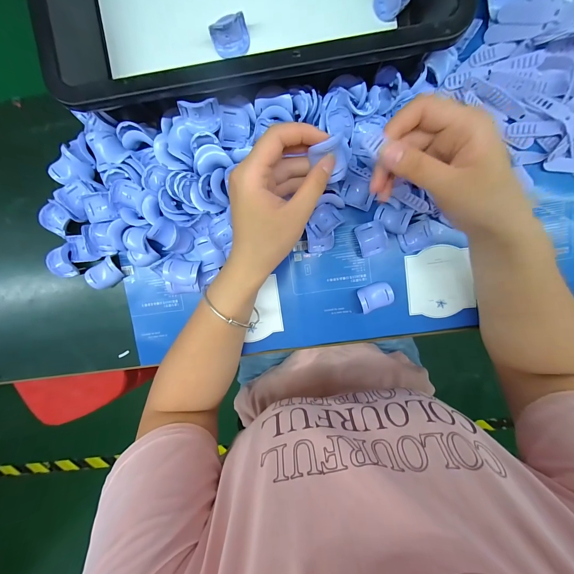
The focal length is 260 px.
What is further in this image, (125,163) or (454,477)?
(125,163)

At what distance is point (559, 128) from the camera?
0.264 m

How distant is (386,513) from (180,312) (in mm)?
272

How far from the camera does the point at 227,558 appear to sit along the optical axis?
0.514 feet

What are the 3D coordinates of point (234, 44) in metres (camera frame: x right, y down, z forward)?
(-0.054, -0.248, 0.269)

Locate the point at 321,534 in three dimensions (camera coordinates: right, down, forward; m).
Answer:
(0.021, 0.152, 0.161)

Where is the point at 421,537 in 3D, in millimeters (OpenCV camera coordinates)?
(80, 148, 155)

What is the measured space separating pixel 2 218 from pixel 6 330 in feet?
0.458

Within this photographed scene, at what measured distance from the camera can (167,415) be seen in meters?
0.264

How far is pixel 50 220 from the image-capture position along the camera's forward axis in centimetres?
29.8

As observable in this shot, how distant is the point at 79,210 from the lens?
0.942ft

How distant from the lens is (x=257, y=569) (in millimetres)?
149

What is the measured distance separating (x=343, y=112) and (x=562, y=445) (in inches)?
13.56

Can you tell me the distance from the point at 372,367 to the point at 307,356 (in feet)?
0.315

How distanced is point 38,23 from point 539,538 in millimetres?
499

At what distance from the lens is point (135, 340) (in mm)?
323

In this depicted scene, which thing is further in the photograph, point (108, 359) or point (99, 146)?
point (108, 359)

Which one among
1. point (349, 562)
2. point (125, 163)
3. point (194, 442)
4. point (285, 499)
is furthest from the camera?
point (125, 163)

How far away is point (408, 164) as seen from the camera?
18.4 centimetres

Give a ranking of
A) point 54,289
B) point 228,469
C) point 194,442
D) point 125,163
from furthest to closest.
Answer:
point 54,289, point 125,163, point 194,442, point 228,469

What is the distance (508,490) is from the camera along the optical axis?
0.175 metres

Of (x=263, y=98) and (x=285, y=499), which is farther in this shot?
(x=263, y=98)

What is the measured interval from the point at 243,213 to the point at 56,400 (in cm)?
73.0
